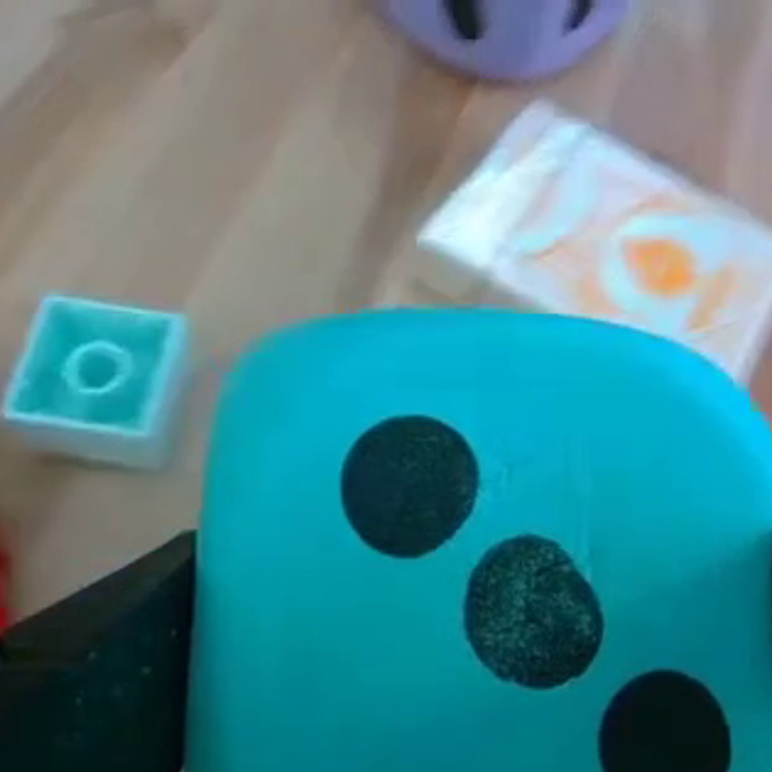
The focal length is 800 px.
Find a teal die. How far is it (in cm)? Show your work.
Position in the image: (493, 707)
Endpoints: (197, 595), (770, 595)
Span in the image = 770 - 197 = 573 px
Physical span ≈ 6.8 cm
Depth = focal length × physical span / span in the image = 800 × 6.8 / 573 = 9.5 cm
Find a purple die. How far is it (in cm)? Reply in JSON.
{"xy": [503, 37], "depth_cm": 24.3}
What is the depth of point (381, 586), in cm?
9.1
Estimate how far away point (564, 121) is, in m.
0.235
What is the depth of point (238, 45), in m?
0.257
